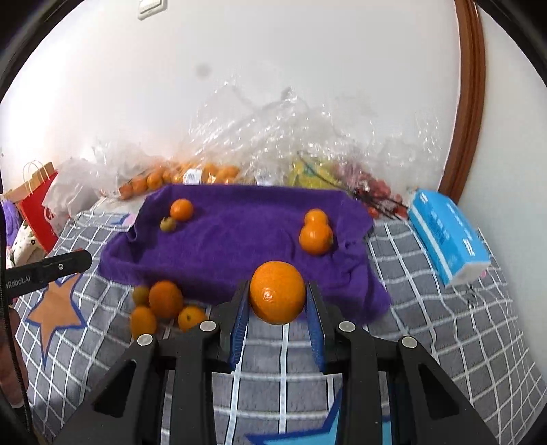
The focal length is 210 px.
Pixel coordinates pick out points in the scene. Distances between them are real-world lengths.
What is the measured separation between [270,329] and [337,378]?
8.4 centimetres

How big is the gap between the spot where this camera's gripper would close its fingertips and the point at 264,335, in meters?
0.093

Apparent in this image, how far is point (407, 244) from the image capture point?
275mm

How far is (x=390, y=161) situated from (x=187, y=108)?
1.523 ft

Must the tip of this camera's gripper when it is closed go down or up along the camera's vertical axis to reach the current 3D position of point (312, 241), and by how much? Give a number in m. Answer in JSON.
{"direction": "up", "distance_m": 0.027}

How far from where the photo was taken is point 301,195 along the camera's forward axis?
1.130ft

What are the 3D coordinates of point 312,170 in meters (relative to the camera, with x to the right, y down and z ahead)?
(0.064, -0.113, 0.368)

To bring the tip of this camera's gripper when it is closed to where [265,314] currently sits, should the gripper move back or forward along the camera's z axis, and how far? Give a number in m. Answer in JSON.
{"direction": "back", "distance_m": 0.026}

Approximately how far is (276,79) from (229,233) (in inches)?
13.14

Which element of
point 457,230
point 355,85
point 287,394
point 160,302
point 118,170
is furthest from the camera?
point 355,85

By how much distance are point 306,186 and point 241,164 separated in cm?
14.5

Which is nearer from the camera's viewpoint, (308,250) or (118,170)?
(308,250)

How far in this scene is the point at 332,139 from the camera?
31.3 cm

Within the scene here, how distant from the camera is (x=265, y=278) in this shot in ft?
0.354

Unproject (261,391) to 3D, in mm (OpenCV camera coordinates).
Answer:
(-15, 139, 148)

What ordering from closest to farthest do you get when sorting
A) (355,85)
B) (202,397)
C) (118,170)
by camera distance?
(202,397)
(118,170)
(355,85)

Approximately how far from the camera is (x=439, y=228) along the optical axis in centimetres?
23.6

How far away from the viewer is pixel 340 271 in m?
0.241

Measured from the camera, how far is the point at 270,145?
38.4cm

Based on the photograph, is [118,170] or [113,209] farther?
[113,209]

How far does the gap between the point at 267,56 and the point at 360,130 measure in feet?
0.850

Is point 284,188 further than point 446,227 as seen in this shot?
Yes

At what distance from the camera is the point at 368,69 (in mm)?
320

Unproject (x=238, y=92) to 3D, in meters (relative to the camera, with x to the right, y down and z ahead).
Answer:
(-0.069, -0.250, 0.311)

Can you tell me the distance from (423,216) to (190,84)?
0.537m

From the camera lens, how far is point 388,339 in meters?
0.175

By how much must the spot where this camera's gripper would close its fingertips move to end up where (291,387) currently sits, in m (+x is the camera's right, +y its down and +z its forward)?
(0.011, 0.100, 0.021)
